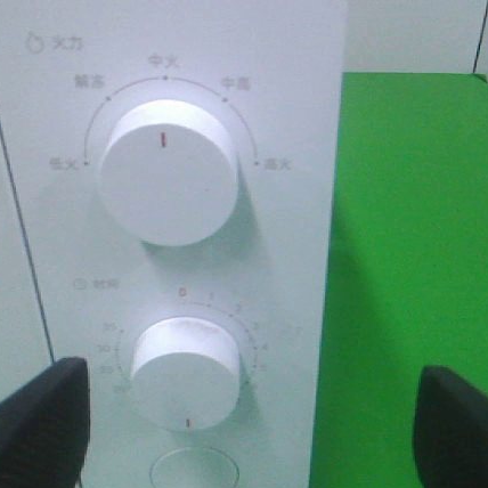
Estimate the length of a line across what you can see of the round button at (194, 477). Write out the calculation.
Physical size ≈ 3.7 cm
Opposite edges: (149, 477), (238, 477)
Apparent size = 238 - 149 = 89 px
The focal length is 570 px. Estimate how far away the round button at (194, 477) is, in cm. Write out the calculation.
Depth = focal length * physical size / apparent size = 570 * 3.7 / 89 = 23.7 cm
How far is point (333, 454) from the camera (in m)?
0.29
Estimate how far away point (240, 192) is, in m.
0.17
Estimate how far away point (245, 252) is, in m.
0.18
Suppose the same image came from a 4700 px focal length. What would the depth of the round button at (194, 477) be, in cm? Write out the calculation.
Depth = focal length * physical size / apparent size = 4700 * 3.7 / 89 = 195.4 cm
